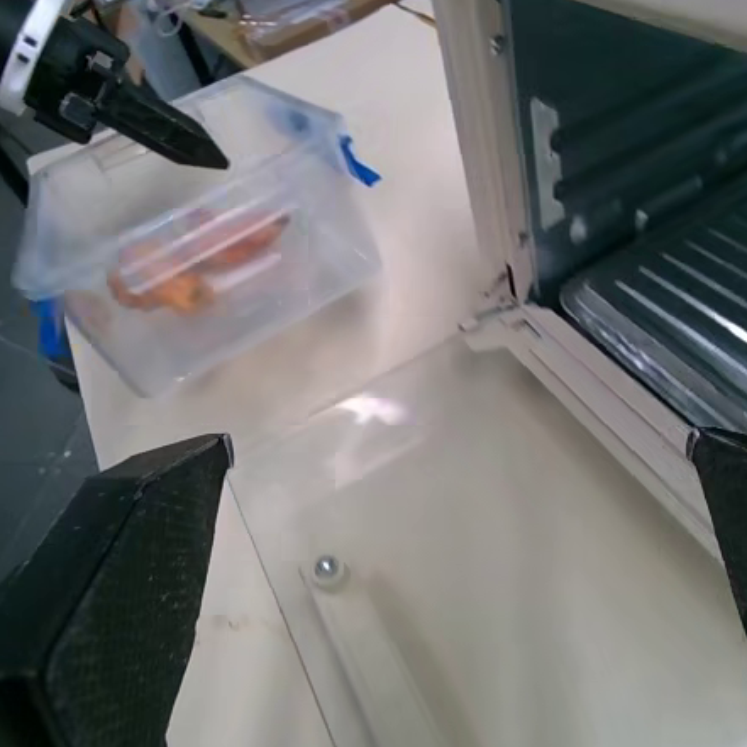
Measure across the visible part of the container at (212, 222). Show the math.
Real span ≈ 15.4 cm
Edges: (61, 302), (347, 152)
Span in pixels = √((347 − 61)² + (302 − 152)²) = 323 px
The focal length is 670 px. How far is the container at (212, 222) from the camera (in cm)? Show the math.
Distance = focal length × real span / span in pixels = 670 × 15.4 / 323 = 31.9 cm
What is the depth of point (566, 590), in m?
0.243
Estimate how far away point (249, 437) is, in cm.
33.4
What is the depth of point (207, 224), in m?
0.320
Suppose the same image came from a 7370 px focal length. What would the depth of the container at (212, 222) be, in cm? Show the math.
Distance = focal length × real span / span in pixels = 7370 × 15.4 / 323 = 351.4 cm
